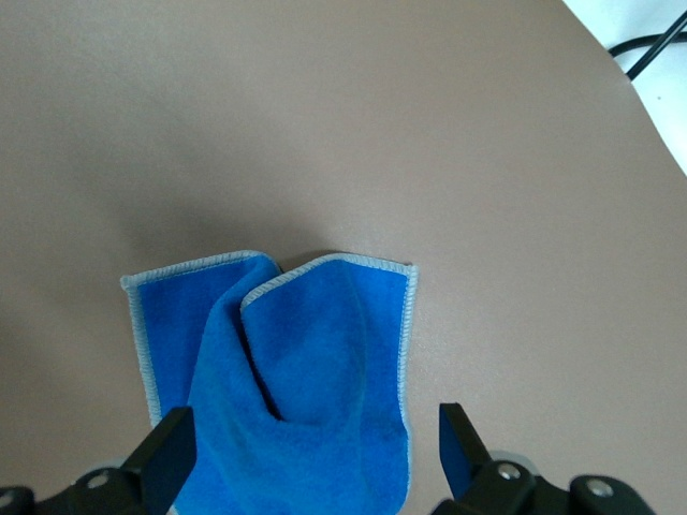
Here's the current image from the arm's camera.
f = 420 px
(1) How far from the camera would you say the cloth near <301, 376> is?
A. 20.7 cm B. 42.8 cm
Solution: A
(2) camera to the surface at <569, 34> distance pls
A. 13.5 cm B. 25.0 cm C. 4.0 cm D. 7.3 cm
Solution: B
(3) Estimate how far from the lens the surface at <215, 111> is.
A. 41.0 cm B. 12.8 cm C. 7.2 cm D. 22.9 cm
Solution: D
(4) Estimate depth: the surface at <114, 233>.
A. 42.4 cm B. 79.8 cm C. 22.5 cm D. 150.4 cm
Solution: C
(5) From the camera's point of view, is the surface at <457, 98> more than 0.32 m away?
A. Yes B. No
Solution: B
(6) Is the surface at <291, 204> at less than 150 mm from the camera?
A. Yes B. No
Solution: B
